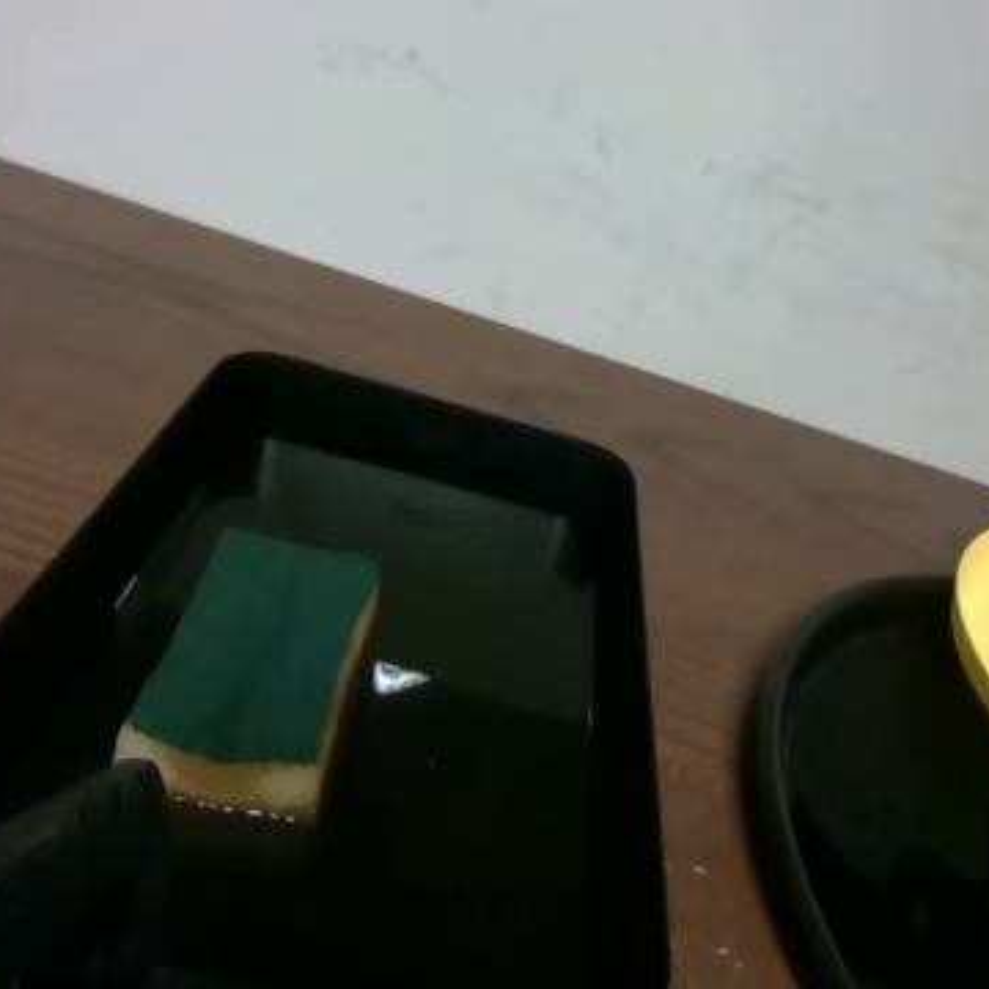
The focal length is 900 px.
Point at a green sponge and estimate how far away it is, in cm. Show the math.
Pixel: (234, 718)
Endpoints: (169, 646), (342, 698)
Apparent size = sqrt((342 - 169)^2 + (698 - 646)^2) = 181 px
Real size: about 5.4 cm
Depth = focal length * real size / apparent size = 900 * 5.4 / 181 = 26.9 cm
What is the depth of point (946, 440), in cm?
64.0
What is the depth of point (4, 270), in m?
0.468
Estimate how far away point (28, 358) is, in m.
0.410
